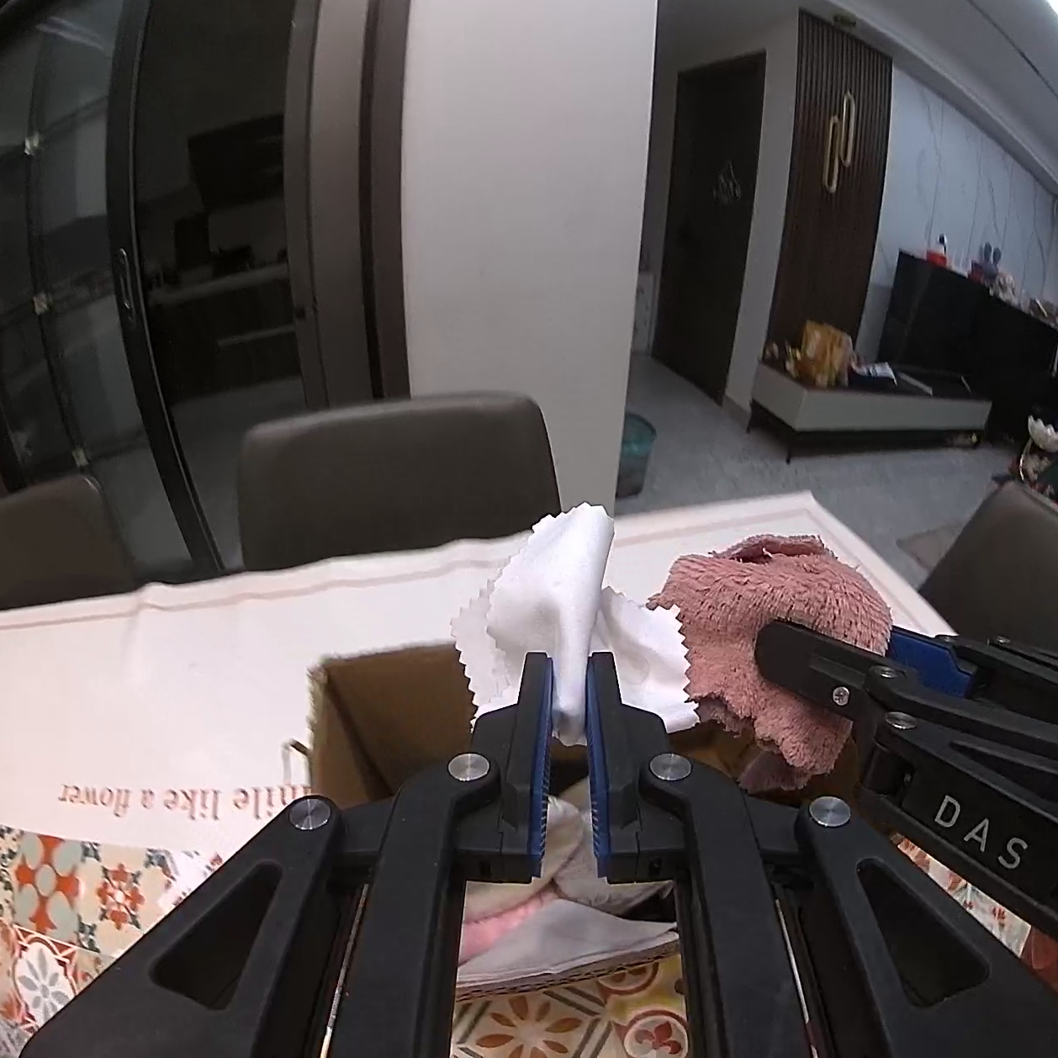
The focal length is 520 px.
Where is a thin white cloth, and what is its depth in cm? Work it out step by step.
Pixel: (547, 600)
Endpoints: (464, 668), (659, 609)
Apparent size = √((659 - 464)² + (668 - 609)²) = 204 px
Physical size ≈ 5.7 cm
Distance = focal length × physical size / apparent size = 520 × 5.7 / 204 = 14.5 cm
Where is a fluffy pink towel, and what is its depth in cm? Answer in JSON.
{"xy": [767, 577], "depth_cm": 14.3}
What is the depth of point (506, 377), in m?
1.297
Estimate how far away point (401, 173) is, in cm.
90.8
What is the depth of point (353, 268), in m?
1.102
